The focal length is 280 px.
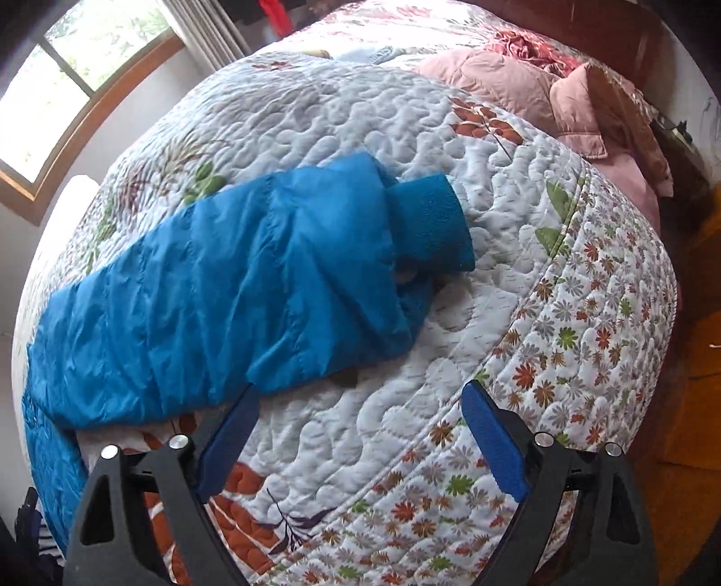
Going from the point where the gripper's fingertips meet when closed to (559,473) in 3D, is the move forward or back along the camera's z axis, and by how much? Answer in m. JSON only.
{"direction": "back", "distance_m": 0.081}

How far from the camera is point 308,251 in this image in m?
0.142

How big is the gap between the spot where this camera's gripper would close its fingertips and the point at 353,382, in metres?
0.015

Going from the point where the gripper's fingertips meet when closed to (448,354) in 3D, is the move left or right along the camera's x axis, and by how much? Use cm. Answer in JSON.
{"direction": "right", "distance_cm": 4.4}

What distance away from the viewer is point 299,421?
14.3cm

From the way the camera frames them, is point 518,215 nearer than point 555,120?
Yes

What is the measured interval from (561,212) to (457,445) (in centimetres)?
15.8

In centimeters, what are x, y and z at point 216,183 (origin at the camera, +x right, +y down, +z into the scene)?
(-10.9, -9.3, 17.4)

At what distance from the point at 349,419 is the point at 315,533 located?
3.17 inches

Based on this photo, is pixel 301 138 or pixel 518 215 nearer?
pixel 518 215

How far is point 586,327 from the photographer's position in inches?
4.70

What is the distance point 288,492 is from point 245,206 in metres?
0.179

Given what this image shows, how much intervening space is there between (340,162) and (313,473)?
0.183 metres

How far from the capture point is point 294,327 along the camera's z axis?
0.480 ft

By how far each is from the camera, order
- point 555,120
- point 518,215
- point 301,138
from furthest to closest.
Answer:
point 555,120 > point 301,138 > point 518,215

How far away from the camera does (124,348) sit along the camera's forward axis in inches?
6.13

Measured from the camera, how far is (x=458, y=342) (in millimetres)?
137

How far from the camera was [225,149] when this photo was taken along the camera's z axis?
0.592ft

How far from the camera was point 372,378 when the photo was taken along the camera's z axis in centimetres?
14.2

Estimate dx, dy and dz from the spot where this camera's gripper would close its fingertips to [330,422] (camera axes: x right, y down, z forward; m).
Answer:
(-0.017, 0.026, 0.010)

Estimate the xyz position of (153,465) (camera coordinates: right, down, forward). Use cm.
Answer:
(-5.6, 4.3, 4.9)

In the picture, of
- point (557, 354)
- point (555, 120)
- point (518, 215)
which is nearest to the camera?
point (557, 354)

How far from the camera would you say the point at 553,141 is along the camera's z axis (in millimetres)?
161

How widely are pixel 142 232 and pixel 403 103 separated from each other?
0.831 feet

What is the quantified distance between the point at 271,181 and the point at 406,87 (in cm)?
16.0

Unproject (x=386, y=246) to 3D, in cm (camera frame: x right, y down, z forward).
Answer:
(1.3, -3.0, 13.3)

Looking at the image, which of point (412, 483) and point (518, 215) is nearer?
point (412, 483)
